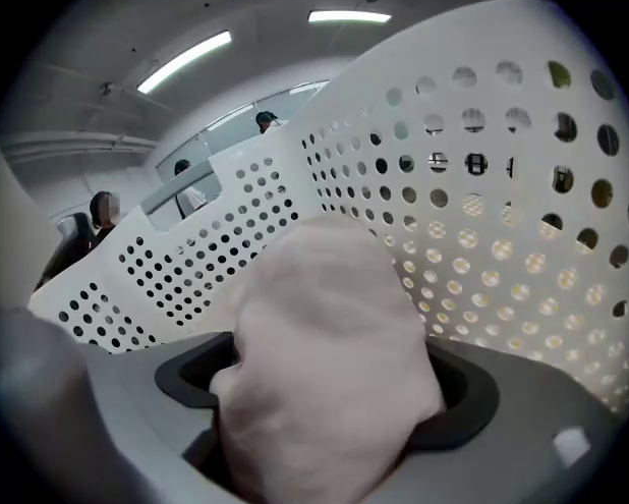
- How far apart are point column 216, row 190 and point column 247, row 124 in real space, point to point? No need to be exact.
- 123 cm
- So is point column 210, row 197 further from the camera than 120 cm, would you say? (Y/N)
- Y
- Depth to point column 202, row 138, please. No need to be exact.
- 188 cm
